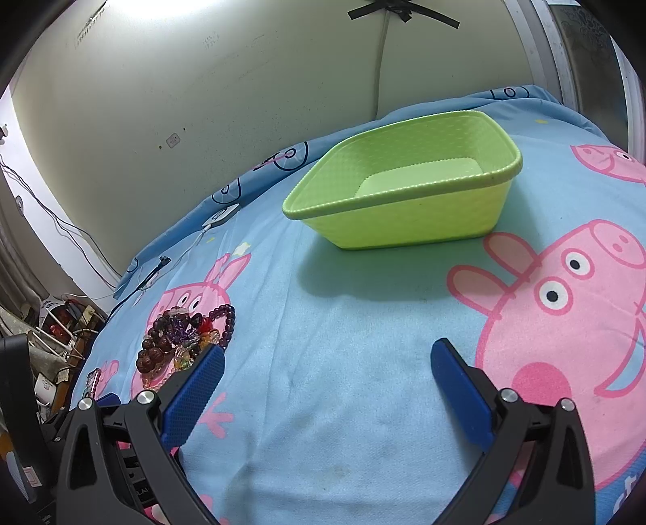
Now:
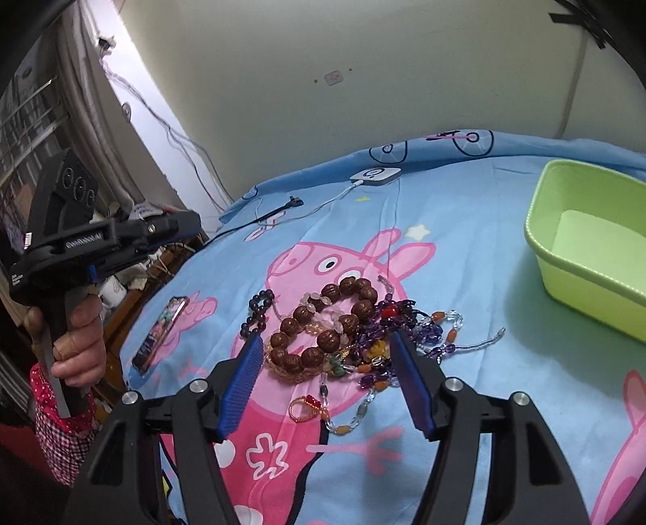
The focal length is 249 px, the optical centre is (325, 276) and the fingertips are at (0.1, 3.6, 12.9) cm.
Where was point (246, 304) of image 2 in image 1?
[135, 354]
